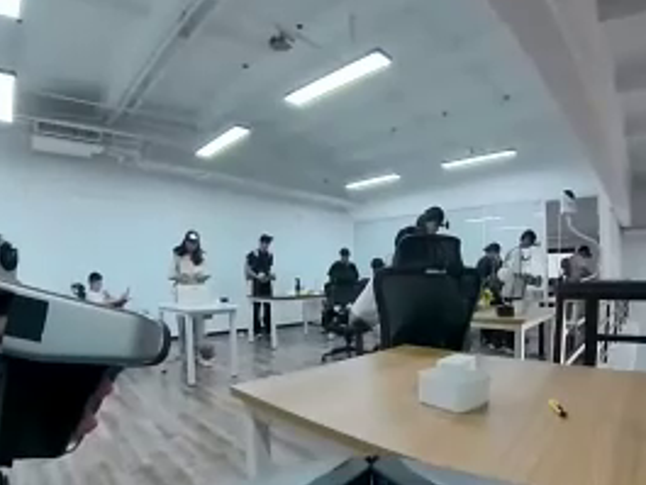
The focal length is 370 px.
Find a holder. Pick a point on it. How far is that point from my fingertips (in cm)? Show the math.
Where the fingertips would meet: pixel (352, 460), depth ≈ 10.7 cm
Holder: pixel (454, 381), depth ≈ 74.5 cm
Ahead = object depth - fingertip depth = 74.5 - 10.7 = 63.8 cm
Right of the fingertips ≈ 17.2 cm
Down from the fingertips ≈ 14.5 cm
Total distance = √(ahead² + right² + down²) = √(63.8² + 17.2² + 14.5²) = 67.7 cm
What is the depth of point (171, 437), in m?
2.178
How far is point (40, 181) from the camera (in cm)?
420.8
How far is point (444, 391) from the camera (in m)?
0.756
